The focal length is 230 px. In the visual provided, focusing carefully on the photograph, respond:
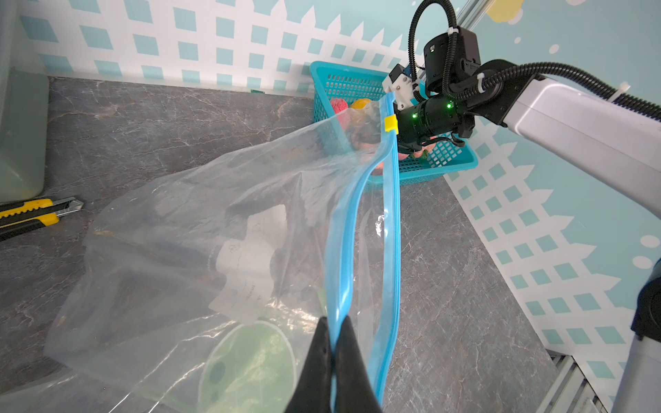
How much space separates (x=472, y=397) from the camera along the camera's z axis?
371mm

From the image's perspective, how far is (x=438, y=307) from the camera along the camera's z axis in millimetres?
425

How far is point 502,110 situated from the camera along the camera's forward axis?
25.9 cm

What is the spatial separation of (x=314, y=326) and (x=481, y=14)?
2.450 ft

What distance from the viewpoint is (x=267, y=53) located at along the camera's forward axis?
1.565ft

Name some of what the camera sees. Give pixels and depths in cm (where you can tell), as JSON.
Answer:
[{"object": "zip-top bag", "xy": [200, 229]}, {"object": "yellow slider", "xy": [391, 124]}, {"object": "worktop", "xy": [465, 285], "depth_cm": 47.8}]

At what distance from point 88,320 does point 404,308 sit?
408 millimetres

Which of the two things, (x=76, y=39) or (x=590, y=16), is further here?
(x=590, y=16)

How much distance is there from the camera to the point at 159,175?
0.333 m

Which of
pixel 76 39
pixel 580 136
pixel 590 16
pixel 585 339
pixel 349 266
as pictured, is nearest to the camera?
pixel 349 266

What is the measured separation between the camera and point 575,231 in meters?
0.474

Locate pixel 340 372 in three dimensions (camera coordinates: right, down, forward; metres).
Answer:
(0.002, 0.047, 0.067)

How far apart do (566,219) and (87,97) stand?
884mm

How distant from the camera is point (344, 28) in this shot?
0.499m

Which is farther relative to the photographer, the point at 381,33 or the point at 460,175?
the point at 460,175

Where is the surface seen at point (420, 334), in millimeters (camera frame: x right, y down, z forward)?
(145, 210, 385)

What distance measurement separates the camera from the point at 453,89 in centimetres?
28.8

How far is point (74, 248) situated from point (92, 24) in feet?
1.016
